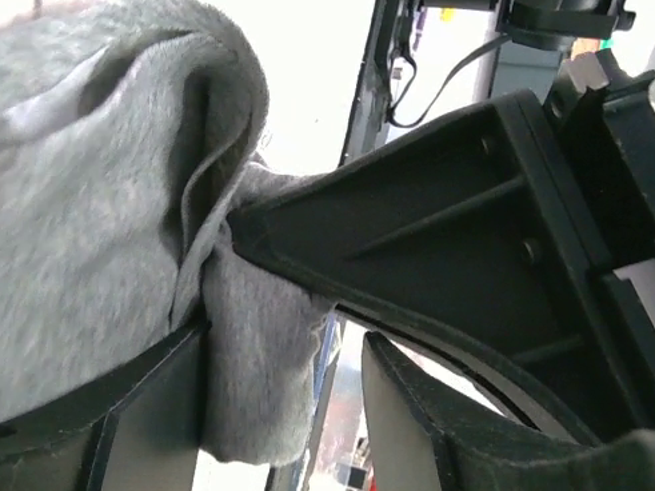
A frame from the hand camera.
Operator: closer one? the spot at pixel (359, 370) / the spot at pixel (210, 354)
Reply in plain English.
Robot: Out of the spot at pixel (359, 370) and the spot at pixel (210, 354), closest to the camera is the spot at pixel (210, 354).
Operator: Tell me the distance from the viewpoint to the spot at pixel (560, 130). Reply in plain English.
Robot: The camera depth at the spot at pixel (560, 130) is 12.5 centimetres.
Operator: Based on this photo, what's the distance between the spot at pixel (374, 291) and the spot at pixel (479, 303)? Reply in plain English.
Robot: The spot at pixel (374, 291) and the spot at pixel (479, 303) sit about 2.6 centimetres from each other.
